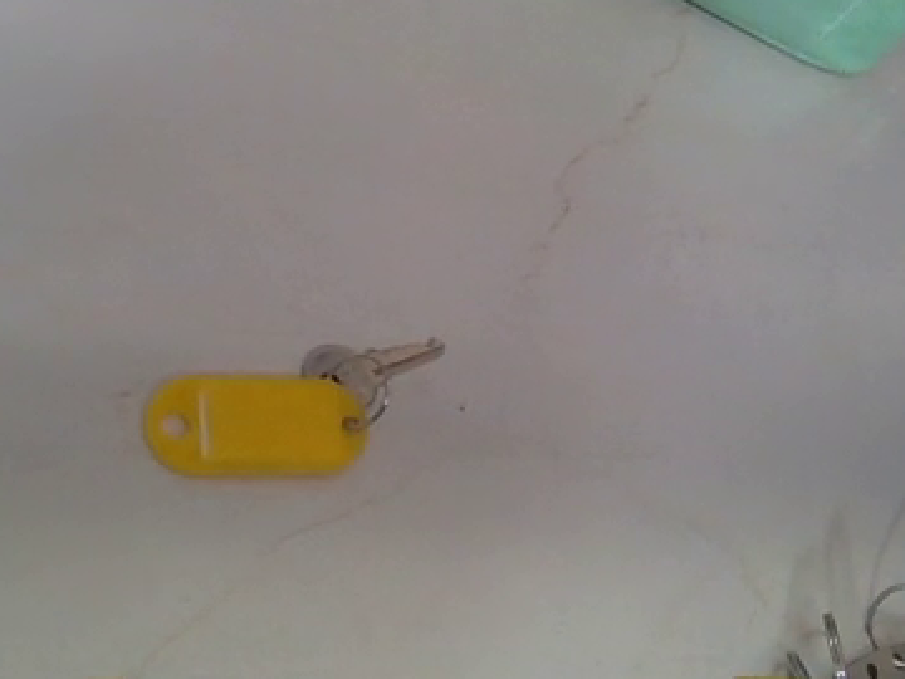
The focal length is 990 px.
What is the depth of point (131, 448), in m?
0.20
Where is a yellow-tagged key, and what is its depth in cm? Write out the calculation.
Location: (209, 426)
Endpoints: (144, 426), (365, 426)
Size in the image = 365 - 144 = 221 px
Actual size ≈ 4.9 cm
Distance = focal length × actual size / size in the image = 990 × 4.9 / 221 = 22.0 cm
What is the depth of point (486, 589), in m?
0.23
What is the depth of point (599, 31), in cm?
33.3
